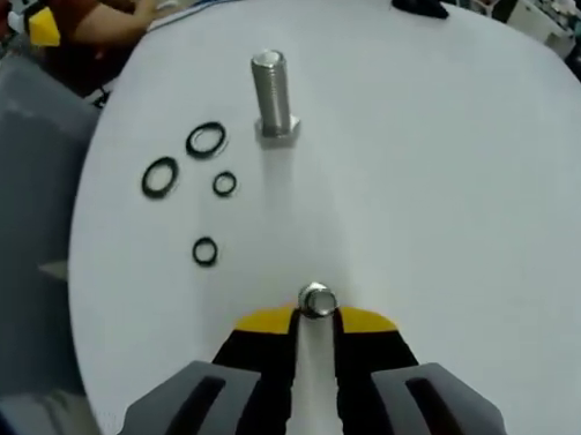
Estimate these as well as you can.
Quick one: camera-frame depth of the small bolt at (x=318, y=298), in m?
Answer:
Approximately 0.127 m.
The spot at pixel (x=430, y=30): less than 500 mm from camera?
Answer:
yes
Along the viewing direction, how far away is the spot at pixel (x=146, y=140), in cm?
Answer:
About 18.2 cm.
